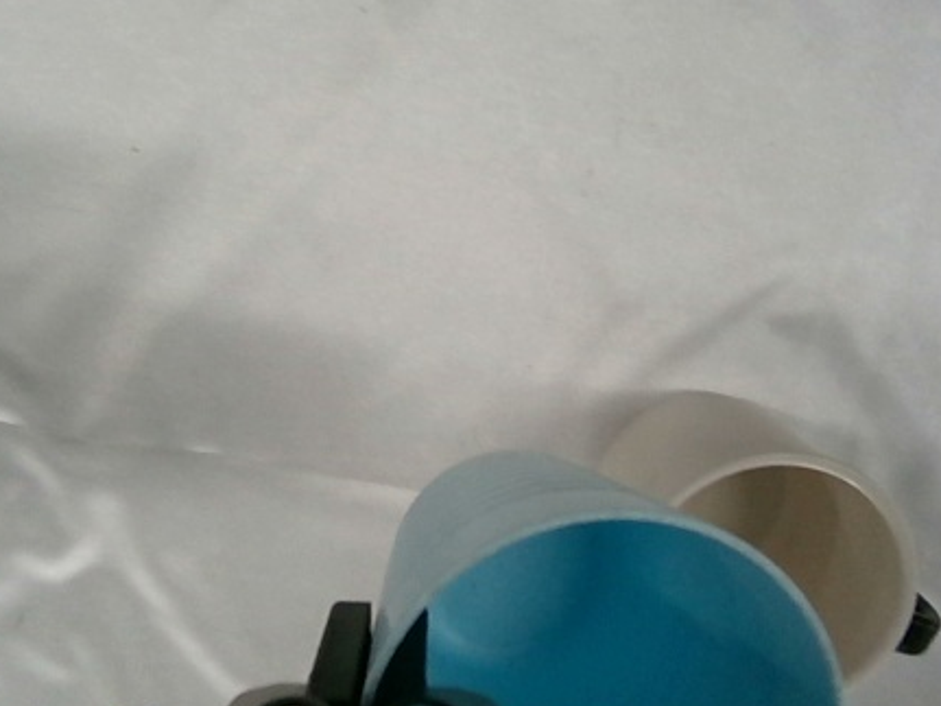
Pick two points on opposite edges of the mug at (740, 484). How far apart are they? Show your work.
Physical size ≈ 11.7 cm
Edge pixels: (651, 408), (905, 626)
Size in the image = √((905 - 651)² + (626 - 408)²) = 335 px
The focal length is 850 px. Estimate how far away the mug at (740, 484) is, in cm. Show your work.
Distance from the camera = focal length × physical size / size in the image = 850 × 11.7 / 335 = 29.7 cm
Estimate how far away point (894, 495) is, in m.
0.35
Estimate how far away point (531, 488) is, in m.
0.18
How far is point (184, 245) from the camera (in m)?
0.33
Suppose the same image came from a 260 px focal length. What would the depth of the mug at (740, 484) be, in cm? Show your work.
Distance from the camera = focal length × physical size / size in the image = 260 × 11.7 / 335 = 9.1 cm
